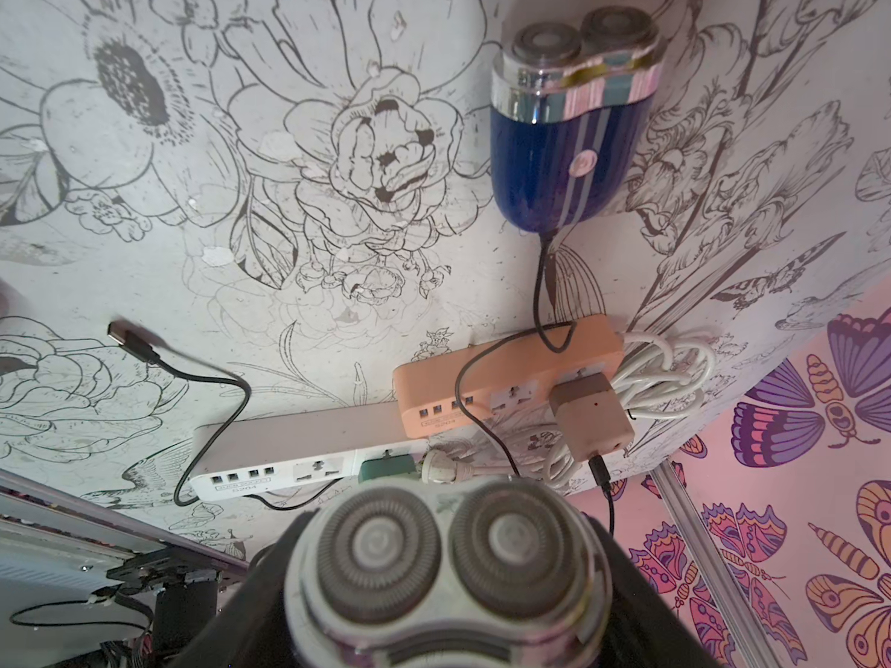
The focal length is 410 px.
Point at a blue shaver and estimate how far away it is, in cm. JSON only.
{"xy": [574, 83], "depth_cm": 12.2}
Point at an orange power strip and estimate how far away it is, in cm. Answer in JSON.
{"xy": [510, 380], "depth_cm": 26.8}
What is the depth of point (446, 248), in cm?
20.5
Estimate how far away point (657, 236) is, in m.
0.244
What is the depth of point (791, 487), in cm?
56.6
